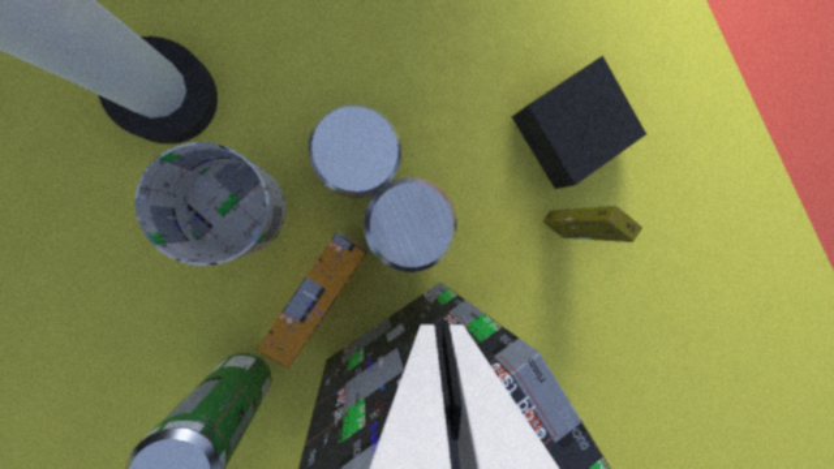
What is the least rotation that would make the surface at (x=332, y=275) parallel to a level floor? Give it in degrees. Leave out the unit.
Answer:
0
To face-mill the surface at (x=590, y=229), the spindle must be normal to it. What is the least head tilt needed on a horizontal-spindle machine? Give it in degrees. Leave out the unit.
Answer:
0
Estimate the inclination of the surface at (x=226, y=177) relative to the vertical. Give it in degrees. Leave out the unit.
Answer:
90
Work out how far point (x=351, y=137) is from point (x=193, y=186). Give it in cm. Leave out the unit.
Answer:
15
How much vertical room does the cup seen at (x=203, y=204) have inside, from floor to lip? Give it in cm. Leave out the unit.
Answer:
7
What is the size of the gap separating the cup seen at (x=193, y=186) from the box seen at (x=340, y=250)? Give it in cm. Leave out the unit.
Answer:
5
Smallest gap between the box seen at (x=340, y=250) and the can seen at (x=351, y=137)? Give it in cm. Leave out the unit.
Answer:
3
